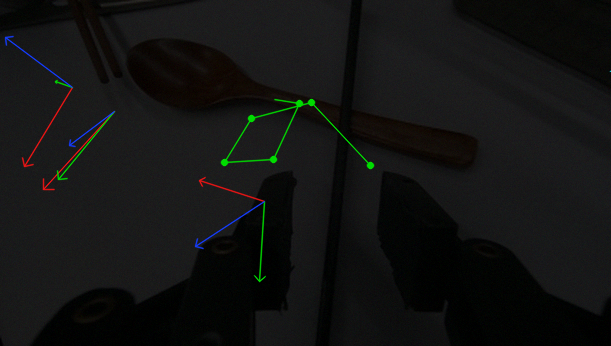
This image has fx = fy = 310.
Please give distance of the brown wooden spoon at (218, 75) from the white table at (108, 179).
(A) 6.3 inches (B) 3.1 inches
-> (B) 3.1 inches
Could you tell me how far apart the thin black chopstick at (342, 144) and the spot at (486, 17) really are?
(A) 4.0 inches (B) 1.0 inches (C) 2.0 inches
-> (A) 4.0 inches
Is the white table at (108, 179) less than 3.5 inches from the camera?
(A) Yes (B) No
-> (B) No
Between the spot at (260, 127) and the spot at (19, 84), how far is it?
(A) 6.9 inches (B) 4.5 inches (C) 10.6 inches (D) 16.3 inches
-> (A) 6.9 inches
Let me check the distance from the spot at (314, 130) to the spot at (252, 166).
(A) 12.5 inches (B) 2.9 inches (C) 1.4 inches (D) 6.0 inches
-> (C) 1.4 inches
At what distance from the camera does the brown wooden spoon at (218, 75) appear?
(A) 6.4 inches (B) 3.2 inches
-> (A) 6.4 inches
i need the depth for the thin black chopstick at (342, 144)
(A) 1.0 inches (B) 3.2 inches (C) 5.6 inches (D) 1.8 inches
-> (C) 5.6 inches
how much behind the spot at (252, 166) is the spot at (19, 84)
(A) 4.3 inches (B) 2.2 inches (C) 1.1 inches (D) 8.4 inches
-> (B) 2.2 inches
